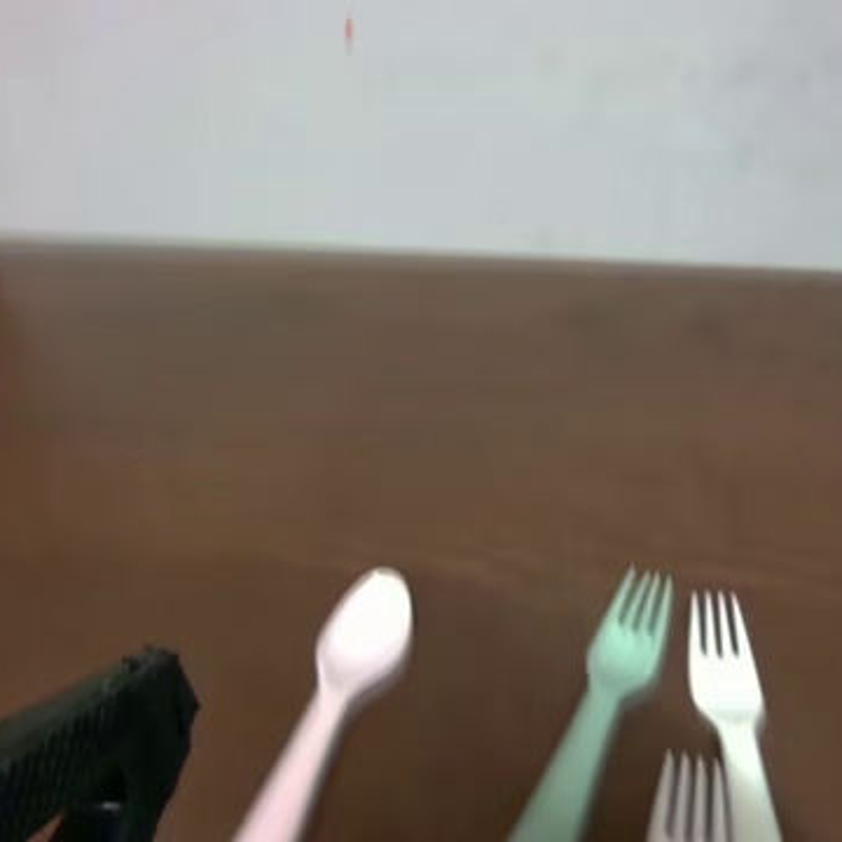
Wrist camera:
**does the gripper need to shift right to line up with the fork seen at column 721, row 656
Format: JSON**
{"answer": true}

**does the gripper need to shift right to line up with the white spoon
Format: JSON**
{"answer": false}

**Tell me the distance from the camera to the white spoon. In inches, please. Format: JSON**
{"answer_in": 11.7}

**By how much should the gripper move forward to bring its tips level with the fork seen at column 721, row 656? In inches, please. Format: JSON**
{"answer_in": 6.0}

